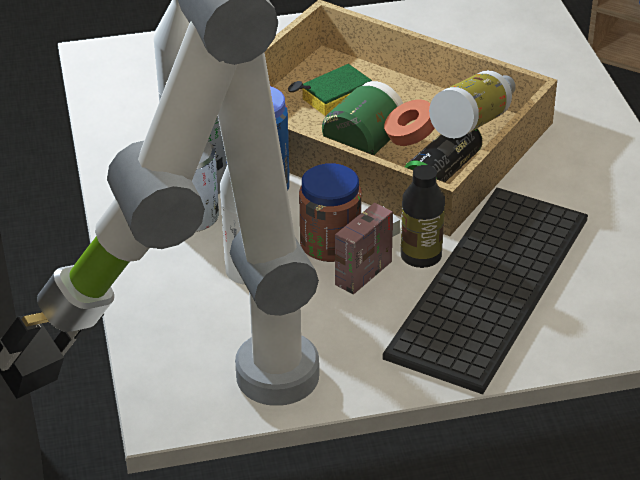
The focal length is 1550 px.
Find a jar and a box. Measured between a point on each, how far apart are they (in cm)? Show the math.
Jar: at (326, 207), depth ≈ 193.1 cm
Box: at (363, 248), depth ≈ 191.2 cm
Offset across the image ≈ 6.9 cm
Depth offset = 193.1 − 191.2 = 1.9 cm
Distance = √(offset across the image² + depth offset²) = √(6.9² + 1.9²) = 7.2 cm
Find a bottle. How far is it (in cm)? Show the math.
Location: (422, 219)
Opposite edges: (402, 215), (443, 217)
Span in pixels = √((443 − 402)² + (217 − 215)²) = 41 px
True span ≈ 5.1 cm
Distance from the camera = focal length × true span ÷ span in pixels = 1550 × 5.1 ÷ 41 = 192.8 cm
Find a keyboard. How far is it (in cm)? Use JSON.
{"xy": [486, 290], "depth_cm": 192.2}
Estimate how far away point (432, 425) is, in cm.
300.0
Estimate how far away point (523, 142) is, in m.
2.142
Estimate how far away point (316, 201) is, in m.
1.929
